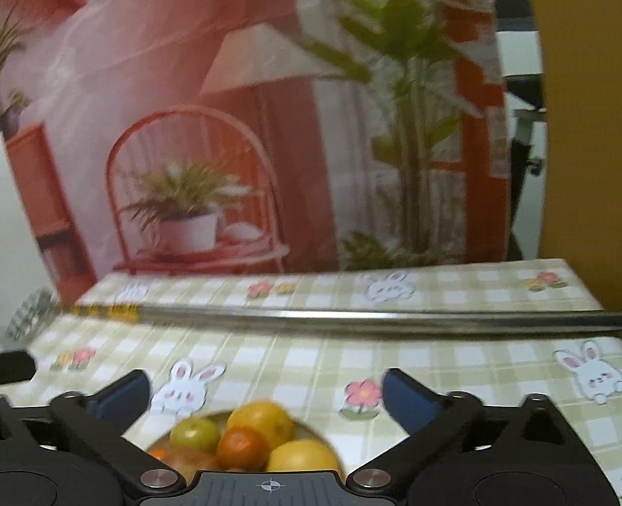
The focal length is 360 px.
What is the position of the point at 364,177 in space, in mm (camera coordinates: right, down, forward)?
(115, -161, 756)

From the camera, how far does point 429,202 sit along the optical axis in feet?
2.503

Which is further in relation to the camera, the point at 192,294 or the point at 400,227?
the point at 400,227

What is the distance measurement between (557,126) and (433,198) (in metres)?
0.327

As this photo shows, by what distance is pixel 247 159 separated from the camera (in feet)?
2.479

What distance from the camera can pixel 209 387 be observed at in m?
0.402

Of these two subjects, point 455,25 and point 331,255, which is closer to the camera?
point 455,25

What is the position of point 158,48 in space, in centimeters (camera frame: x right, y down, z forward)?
(-31.2, -45.6, 65.1)

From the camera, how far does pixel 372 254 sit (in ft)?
2.731

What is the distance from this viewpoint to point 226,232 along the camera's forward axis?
32.93 inches

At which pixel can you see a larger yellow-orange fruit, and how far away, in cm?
(262, 419), 27.6 cm

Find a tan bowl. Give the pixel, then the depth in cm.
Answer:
[305,431], 29.5 cm

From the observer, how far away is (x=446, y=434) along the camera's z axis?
0.071m

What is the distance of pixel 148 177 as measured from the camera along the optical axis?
78.8 centimetres

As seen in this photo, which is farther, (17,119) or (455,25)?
(17,119)

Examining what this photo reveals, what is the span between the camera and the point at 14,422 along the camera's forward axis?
5.5 cm

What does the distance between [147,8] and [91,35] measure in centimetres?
16.4

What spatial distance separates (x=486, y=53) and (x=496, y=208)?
343 millimetres

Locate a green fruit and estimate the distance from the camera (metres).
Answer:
(194,433), 0.277 metres

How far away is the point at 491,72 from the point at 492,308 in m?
0.499
